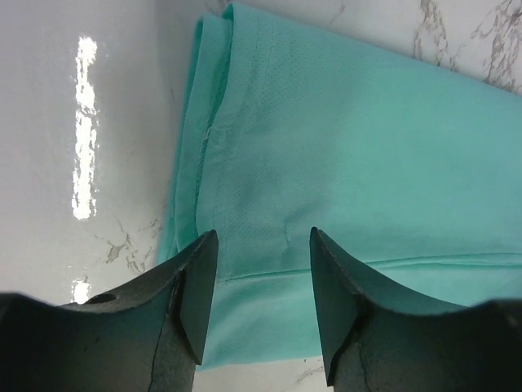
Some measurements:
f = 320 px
Work out how far left or right the teal cloth at pixel x=314, y=126 is from the claw. -> Right: 0.026 meters
Is the gripper going to be short of the teal cloth at pixel x=314, y=126 even after moving 0.03 meters in the direction it points? -> Yes
